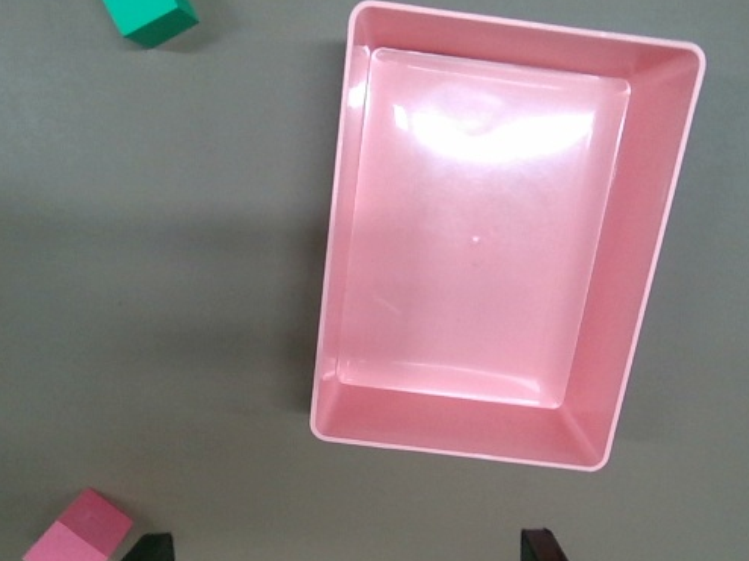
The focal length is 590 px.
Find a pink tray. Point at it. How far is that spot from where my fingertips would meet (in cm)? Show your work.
Where the fingertips would meet: at (348, 538), depth ≈ 16.4 cm
Pink tray: at (510, 152), depth ≈ 49.6 cm
Forward = object depth - fingertip depth = 49.6 - 16.4 = 33.2 cm
Right of the fingertips ≈ 11.5 cm
Down from the fingertips ≈ -20.6 cm
Total distance = √(forward² + right² + down²) = √(33.2² + 11.5² + (-20.6)²) = 40.7 cm
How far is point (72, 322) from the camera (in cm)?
54.8
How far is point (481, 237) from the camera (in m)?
0.518
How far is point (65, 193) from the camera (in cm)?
51.6
